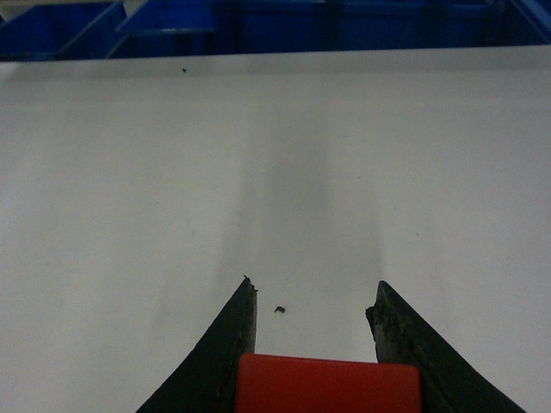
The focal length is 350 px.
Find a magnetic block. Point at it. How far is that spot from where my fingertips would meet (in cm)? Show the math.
Where the fingertips would meet: at (313, 292), depth ≈ 10.1 cm
Magnetic block: at (327, 384), depth ≈ 6.2 cm
Forward = object depth − fingertip depth = 6.2 − 10.1 = -3.9 cm
Right of the fingertips ≈ -0.1 cm
Down from the fingertips ≈ 0.8 cm
Total distance = √(forward² + right² + down²) = √((-3.9)² + (-0.1)² + 0.8²) = 4.0 cm
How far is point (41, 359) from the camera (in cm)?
21.5
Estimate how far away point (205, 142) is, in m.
0.308
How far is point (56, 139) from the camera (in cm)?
32.7
